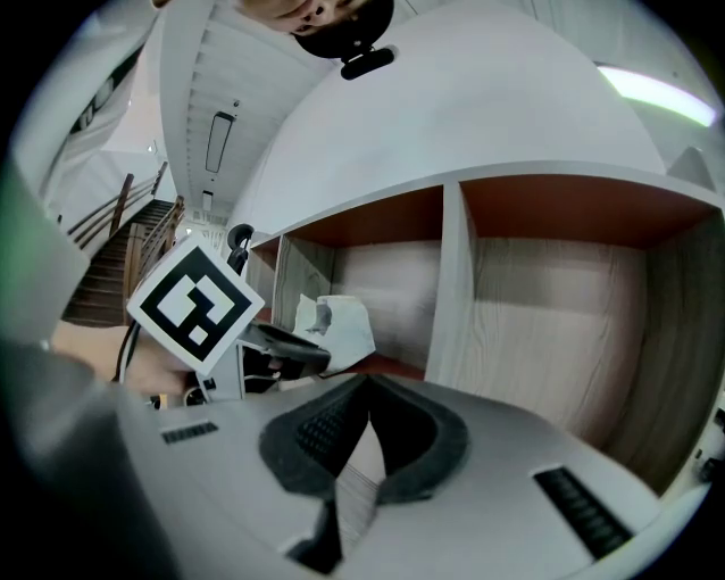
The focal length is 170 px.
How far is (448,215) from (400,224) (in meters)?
0.105

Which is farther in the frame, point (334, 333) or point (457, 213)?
point (334, 333)

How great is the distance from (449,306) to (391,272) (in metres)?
0.193

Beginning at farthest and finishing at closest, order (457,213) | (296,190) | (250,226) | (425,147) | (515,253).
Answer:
1. (250,226)
2. (296,190)
3. (425,147)
4. (515,253)
5. (457,213)

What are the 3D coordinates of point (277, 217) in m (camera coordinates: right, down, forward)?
(-0.390, -0.331, 0.714)

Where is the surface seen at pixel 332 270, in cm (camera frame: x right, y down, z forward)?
(-7.1, -4.7, 40.3)

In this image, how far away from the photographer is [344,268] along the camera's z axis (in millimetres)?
377

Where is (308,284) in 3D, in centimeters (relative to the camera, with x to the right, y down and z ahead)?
(-11.5, -1.1, 35.9)

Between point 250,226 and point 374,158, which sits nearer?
point 374,158

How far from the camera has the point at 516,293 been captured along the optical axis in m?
0.165

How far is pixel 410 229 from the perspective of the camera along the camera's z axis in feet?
0.715

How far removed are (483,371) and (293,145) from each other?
1235mm

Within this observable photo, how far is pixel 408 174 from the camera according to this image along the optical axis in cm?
27.3

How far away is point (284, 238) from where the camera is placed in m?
0.309

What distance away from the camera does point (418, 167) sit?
260 millimetres

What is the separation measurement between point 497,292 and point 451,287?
0.132 m

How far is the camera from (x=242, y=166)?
1.993 meters

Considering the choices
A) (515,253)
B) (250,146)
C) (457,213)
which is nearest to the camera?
(457,213)

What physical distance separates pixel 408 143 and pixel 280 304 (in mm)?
409

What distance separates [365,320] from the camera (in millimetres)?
241

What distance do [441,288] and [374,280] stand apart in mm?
210

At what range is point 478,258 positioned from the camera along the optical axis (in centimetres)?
19.7
